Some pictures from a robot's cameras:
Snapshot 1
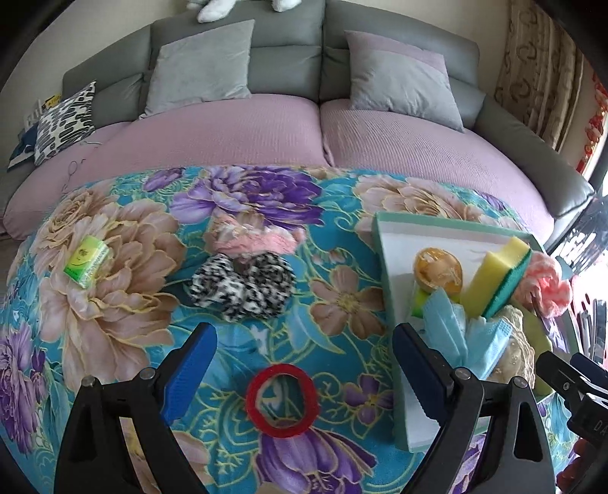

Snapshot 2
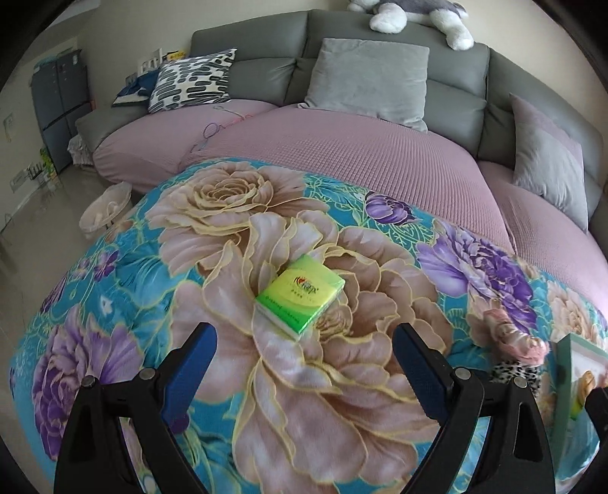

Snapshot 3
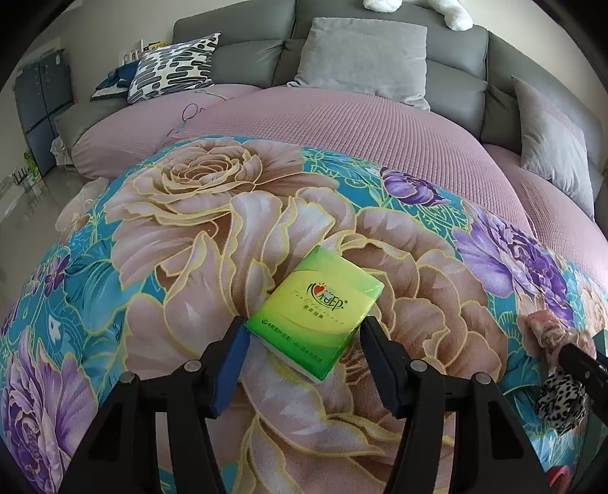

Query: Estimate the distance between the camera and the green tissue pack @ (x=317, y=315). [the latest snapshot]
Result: About 110 millimetres.
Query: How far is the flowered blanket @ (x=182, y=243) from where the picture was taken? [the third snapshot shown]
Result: About 155 millimetres.
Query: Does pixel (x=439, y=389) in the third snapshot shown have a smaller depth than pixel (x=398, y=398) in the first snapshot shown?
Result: Yes.
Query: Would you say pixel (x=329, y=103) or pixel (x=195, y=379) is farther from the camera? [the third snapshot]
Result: Pixel (x=329, y=103).
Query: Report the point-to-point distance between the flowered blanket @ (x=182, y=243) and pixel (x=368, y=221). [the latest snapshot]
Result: About 145 millimetres.
